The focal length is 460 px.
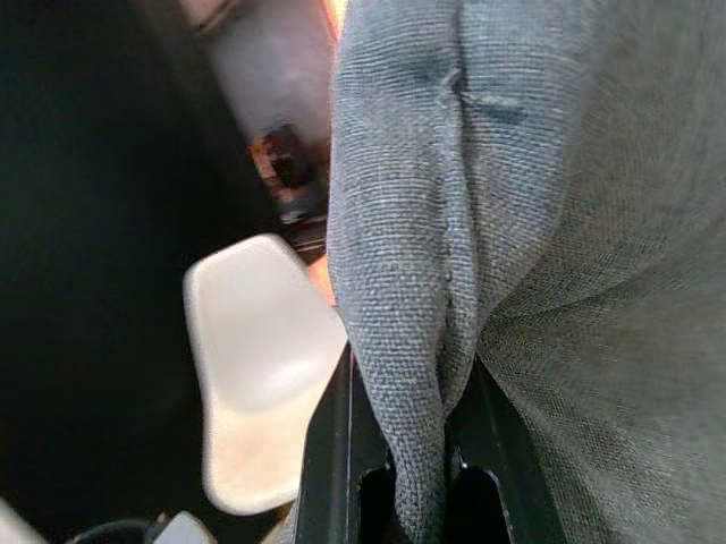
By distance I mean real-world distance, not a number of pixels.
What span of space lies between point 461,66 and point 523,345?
5.7 centimetres

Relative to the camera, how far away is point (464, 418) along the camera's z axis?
70mm

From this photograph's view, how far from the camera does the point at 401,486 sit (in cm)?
6.4

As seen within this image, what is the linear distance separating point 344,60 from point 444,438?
0.065 m

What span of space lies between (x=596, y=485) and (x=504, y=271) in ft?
0.180

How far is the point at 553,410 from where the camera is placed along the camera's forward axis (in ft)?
0.318

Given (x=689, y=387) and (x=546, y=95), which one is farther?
(x=689, y=387)

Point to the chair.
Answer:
(255, 364)

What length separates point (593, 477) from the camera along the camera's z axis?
0.307ft

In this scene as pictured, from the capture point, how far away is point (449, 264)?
66 millimetres

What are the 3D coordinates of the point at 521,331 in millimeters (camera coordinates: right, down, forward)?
(33, 14, 97)

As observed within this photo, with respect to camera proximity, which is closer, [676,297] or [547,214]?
[547,214]

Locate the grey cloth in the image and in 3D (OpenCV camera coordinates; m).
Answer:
[512,204], at (0.023, -0.009, 0.070)

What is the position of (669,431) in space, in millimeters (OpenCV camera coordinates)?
(67, 36, 100)

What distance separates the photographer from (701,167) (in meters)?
0.090

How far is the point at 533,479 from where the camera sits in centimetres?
6.3

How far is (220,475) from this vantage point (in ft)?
3.062

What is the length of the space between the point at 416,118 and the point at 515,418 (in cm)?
4.9
